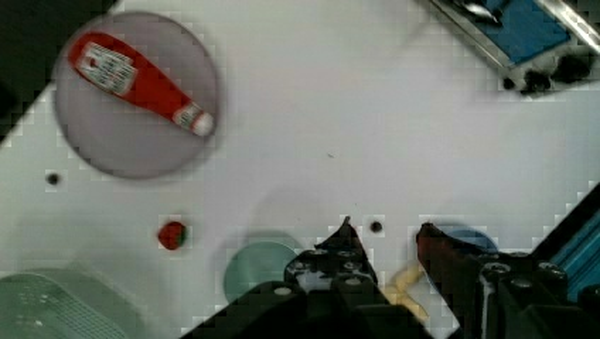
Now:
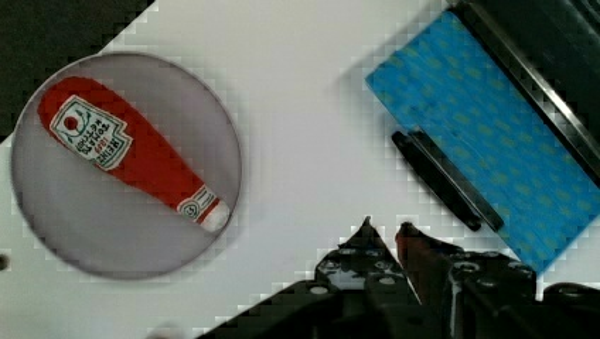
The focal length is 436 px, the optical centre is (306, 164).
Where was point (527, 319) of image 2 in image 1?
on the gripper
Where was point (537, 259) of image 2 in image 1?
hidden
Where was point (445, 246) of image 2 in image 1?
on the gripper
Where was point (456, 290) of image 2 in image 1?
on the gripper
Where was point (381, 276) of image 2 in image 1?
on the gripper
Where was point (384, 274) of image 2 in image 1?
on the gripper
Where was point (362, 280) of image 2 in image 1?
on the gripper
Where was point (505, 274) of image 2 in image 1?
on the gripper
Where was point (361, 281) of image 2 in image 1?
on the gripper
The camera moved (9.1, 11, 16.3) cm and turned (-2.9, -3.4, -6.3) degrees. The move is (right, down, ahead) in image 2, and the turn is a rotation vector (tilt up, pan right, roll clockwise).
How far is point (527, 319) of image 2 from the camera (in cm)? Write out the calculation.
Same point in image 1: it moves with the camera, so can't triangulate
Estimated depth: about 8.7 cm
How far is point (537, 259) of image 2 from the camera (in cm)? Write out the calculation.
Same point in image 1: hidden, so can't triangulate
Estimated depth: about 45.6 cm
